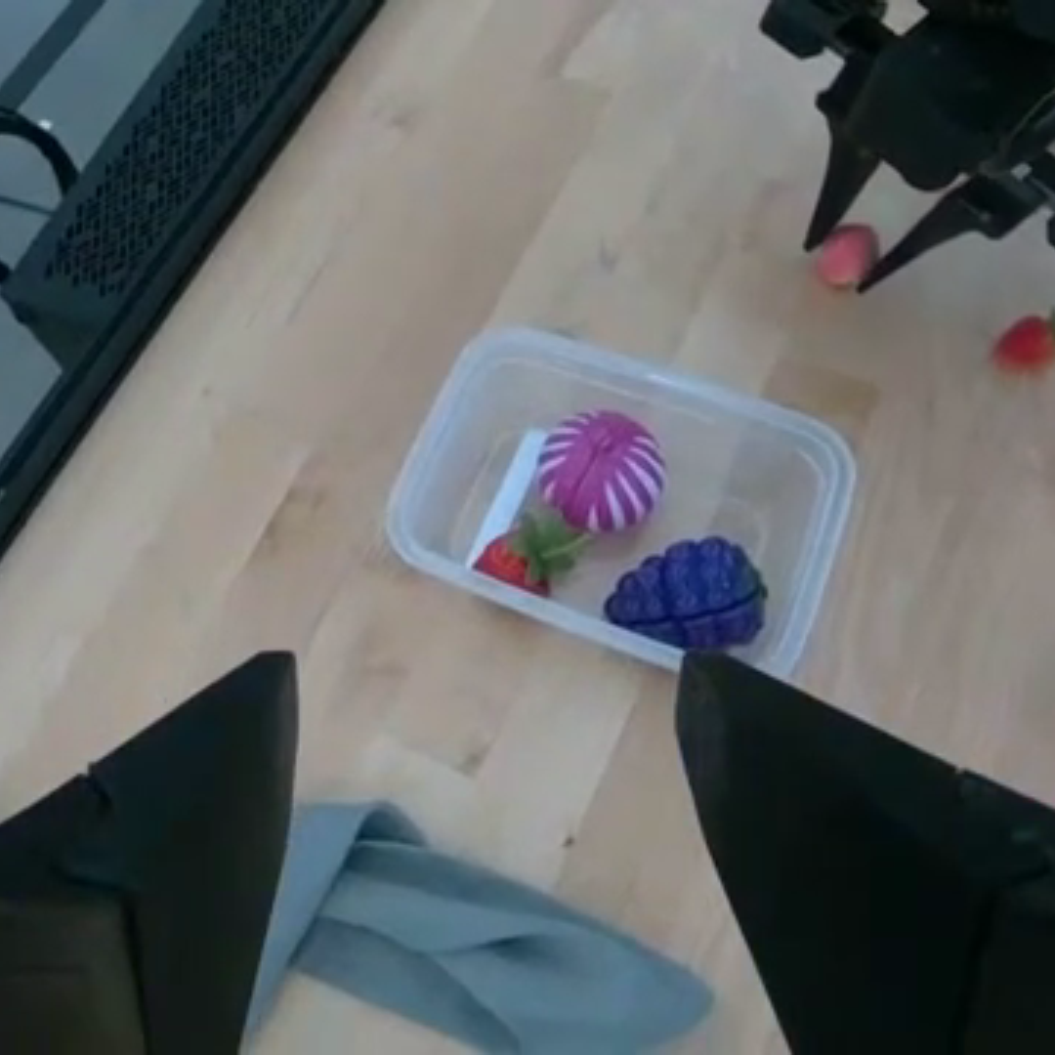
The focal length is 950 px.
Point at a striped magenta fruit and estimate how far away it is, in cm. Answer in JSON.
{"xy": [599, 458], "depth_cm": 40.3}
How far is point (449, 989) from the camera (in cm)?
35.9
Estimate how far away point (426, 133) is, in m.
0.538
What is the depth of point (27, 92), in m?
1.772
